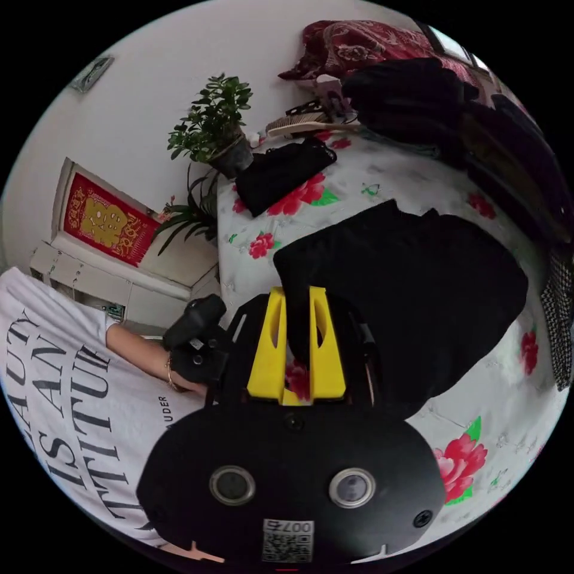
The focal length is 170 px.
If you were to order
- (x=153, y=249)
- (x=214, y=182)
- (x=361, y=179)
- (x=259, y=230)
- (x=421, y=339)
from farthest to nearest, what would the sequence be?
(x=153, y=249) → (x=214, y=182) → (x=259, y=230) → (x=361, y=179) → (x=421, y=339)

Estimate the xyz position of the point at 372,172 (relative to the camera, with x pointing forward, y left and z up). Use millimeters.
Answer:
(292, -189, 268)

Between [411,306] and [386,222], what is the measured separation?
137mm

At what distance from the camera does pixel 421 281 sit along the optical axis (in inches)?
7.00

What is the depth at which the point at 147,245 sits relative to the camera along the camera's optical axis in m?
1.042

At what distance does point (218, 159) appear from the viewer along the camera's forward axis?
454 millimetres

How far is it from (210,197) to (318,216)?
0.660m

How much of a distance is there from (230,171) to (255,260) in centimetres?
43.3

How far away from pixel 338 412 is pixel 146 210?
1477mm

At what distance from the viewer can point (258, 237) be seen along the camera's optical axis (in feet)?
1.249

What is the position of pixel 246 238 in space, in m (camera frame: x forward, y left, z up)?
(0.400, 0.103, 0.135)

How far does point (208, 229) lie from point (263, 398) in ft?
3.643

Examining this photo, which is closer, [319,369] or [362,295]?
[319,369]

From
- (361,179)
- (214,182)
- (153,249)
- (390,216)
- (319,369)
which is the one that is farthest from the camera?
(153,249)

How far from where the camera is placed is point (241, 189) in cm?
41.8

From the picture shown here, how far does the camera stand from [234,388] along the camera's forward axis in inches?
2.36

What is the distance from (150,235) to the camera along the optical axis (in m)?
1.005

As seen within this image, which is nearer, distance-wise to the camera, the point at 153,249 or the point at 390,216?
the point at 390,216

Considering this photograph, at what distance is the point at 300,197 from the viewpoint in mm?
360

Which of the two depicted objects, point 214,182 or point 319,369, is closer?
point 319,369

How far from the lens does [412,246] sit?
19.6 cm

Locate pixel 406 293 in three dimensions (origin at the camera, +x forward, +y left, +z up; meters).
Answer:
(0.183, -0.152, -0.001)

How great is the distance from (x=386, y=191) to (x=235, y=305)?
0.387m
